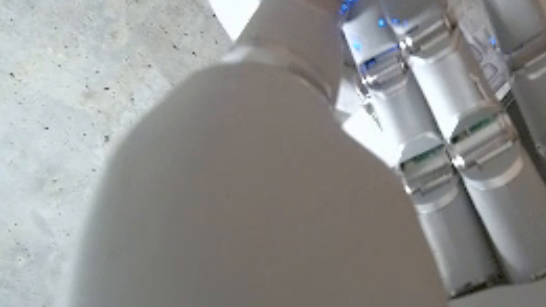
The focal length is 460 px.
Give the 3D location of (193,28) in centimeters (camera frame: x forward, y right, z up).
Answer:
(90.3, -12.4, 20.1)

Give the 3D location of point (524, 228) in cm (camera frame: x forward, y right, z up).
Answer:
(9.6, 5.8, -1.6)

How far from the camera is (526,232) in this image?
96mm

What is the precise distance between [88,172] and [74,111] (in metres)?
0.11

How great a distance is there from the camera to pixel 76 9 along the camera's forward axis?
89.5 cm

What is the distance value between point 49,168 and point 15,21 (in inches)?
9.70

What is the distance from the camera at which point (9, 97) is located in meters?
0.96

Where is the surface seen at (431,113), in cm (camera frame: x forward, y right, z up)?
(12.1, 4.3, 1.0)

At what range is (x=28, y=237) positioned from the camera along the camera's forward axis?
3.547 ft

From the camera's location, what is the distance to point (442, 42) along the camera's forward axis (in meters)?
0.12

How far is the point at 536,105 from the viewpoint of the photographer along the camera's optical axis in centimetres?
11.0

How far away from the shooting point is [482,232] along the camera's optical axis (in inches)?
4.21

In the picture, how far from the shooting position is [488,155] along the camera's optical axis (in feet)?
0.35

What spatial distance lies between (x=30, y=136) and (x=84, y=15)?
237 millimetres

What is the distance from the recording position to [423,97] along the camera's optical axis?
0.12m
